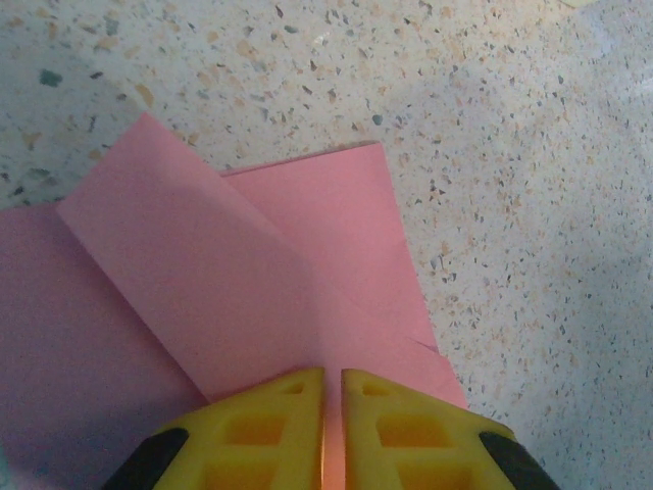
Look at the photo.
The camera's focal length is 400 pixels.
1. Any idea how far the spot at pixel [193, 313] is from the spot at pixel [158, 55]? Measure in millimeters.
51 millimeters.
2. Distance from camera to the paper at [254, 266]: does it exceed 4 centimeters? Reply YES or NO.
YES.
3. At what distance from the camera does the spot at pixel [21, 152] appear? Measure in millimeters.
65 millimeters.
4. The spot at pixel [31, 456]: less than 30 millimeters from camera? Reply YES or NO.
NO.
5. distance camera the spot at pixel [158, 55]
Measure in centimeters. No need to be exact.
8 centimeters.
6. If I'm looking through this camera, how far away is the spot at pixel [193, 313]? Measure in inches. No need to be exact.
3 inches.
